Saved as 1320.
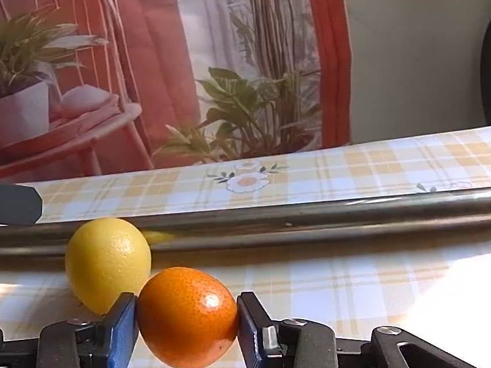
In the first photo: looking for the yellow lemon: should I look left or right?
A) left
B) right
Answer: A
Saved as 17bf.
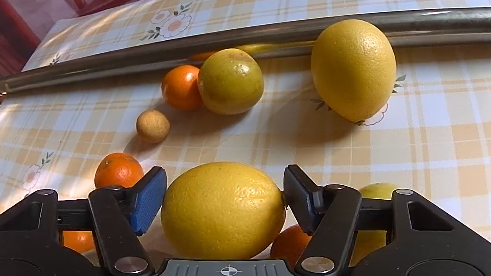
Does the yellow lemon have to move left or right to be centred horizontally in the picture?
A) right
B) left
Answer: B
